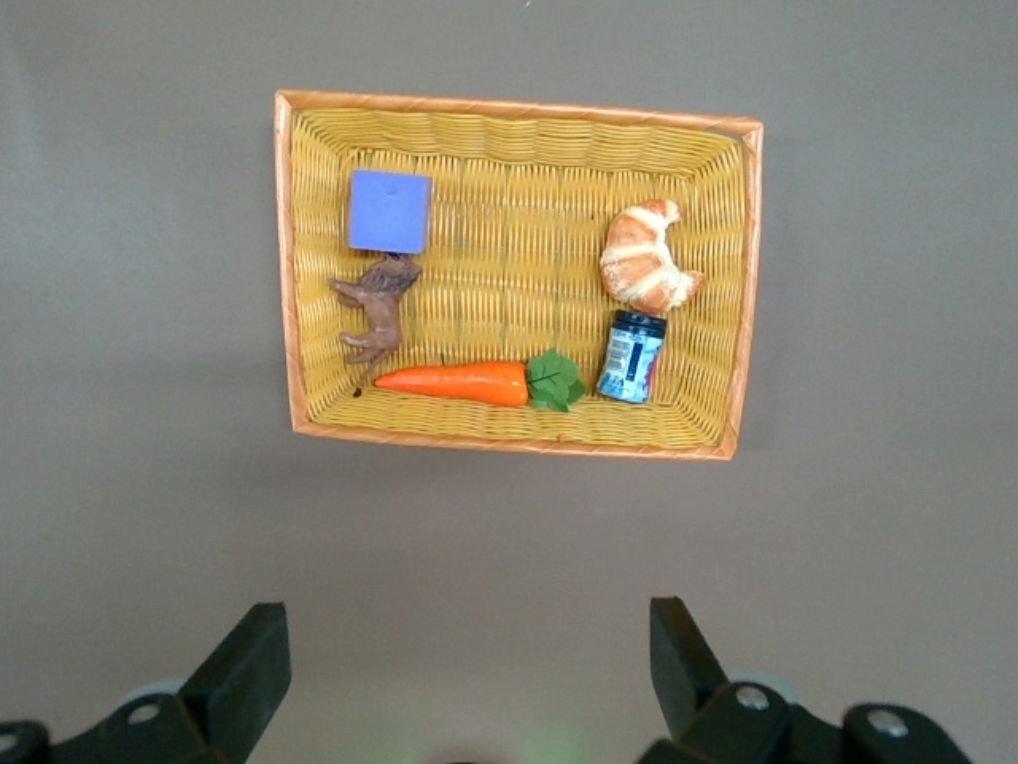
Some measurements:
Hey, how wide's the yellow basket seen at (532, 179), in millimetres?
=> Looks like 394 mm.
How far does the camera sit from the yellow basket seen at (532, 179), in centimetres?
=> Estimated at 55.1 cm.
